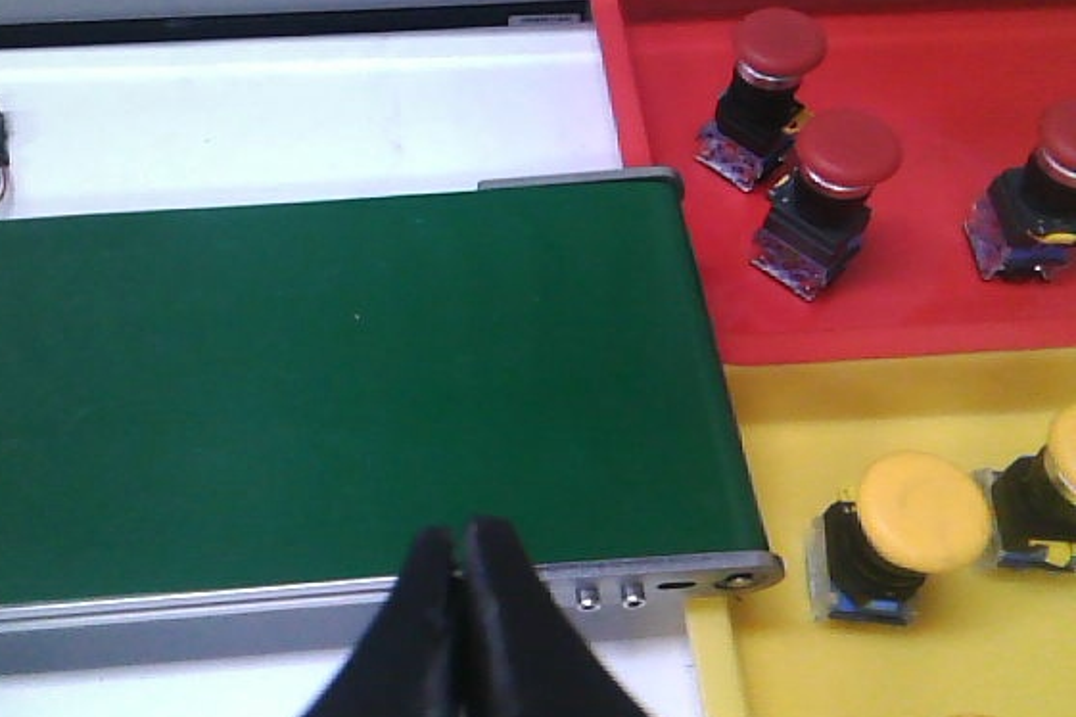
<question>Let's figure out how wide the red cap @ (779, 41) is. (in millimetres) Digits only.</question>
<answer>36</answer>
